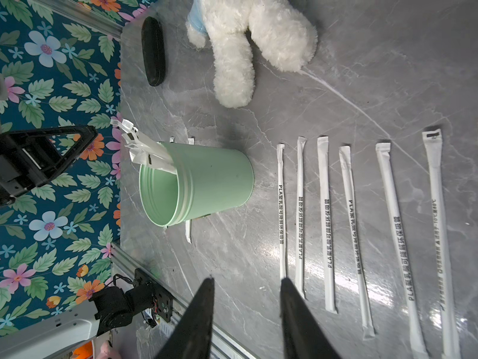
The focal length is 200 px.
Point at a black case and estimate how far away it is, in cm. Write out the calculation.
Position in the image: (153, 51)
Opposite edges: (142, 52), (165, 50)
Size in pixels = sqrt((165 - 142)**2 + (52 - 50)**2) = 23 px
Real size ~ 6.1 cm
Distance = focal length * real size / size in pixels = 200 * 6.1 / 23 = 53.0 cm
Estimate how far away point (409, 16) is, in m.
0.226
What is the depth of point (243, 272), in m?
0.386
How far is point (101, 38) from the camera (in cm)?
68.9
